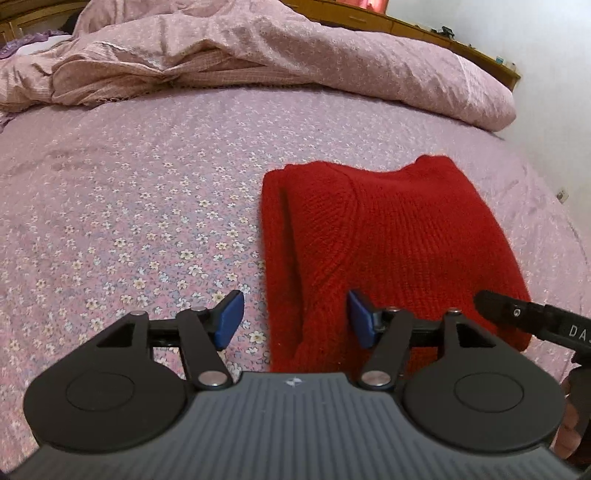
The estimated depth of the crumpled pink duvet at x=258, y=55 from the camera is 48.6 centimeters.
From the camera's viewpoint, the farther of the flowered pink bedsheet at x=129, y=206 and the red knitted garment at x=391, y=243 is the flowered pink bedsheet.
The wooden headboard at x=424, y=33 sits 166.9 centimeters from the camera.
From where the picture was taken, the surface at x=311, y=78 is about 56.0 centimeters away.
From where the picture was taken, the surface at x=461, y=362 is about 6.0 centimeters away.
